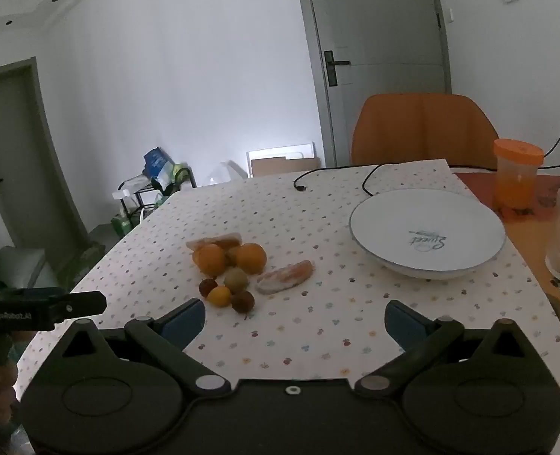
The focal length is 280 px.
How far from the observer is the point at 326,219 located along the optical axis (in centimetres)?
43.5

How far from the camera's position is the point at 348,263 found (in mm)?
335

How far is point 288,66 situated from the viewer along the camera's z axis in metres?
1.556

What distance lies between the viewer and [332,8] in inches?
51.10

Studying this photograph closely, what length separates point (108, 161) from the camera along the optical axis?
2.121m

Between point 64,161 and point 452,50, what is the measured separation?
338.8cm

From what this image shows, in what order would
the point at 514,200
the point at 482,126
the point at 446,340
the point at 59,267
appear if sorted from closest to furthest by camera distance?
the point at 446,340, the point at 514,200, the point at 482,126, the point at 59,267

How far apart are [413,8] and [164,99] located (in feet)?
5.911

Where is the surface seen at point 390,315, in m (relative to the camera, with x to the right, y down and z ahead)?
(0.050, 0.040, 0.117)

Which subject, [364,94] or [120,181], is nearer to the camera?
[364,94]

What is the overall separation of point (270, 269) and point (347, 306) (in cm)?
11.7

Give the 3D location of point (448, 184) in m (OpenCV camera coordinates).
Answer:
(0.322, -0.085, 0.468)

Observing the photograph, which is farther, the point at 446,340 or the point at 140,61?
the point at 140,61

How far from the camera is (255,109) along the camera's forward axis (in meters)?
1.735

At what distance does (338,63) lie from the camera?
1471mm

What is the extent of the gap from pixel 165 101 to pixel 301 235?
6.192ft

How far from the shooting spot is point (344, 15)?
1.311 m

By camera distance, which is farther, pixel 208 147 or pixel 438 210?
pixel 208 147

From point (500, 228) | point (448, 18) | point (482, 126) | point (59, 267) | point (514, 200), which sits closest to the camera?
point (500, 228)

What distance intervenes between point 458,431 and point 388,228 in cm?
35.4

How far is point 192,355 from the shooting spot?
0.249 metres

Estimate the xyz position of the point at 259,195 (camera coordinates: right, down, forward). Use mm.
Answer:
(-43, -67, 580)

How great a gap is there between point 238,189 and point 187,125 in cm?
150.0
